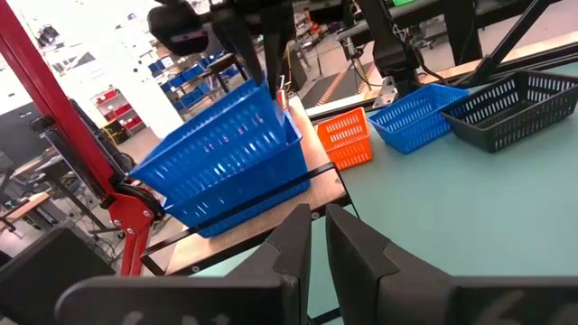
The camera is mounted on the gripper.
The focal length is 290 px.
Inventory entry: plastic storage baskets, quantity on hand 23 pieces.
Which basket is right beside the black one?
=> A blue basket is right beside the black one.
Is point (153, 172) farther from the camera than point (402, 304)? Return a boolean.
=> true
Given 31 cm, is point (452, 164) nearer the camera than that? Return a boolean.
=> false
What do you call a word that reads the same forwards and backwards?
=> A word that reads the same in both directions is called a palindrome.
Quick check: how far is the blue basket at (248, 193) from point (168, 162)? Round it. Answer in a sentence.
=> Taking depth into account, the blue basket at (248, 193) and point (168, 162) are 7 cm apart.
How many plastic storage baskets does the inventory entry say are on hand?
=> The entry says 23 pieces are on hand.
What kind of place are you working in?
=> I am in what looks like a workshop or robotics lab, with shelves and equipment in the background.
Which of the blue basket at (248, 193) and point (332, 305) is at the front, depth-wise? Answer in a sentence.
=> Comparing how far the blue basket at (248, 193) and point (332, 305) are from the camera, the nearer is the blue basket at (248, 193).
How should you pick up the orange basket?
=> Grip its rim gently.
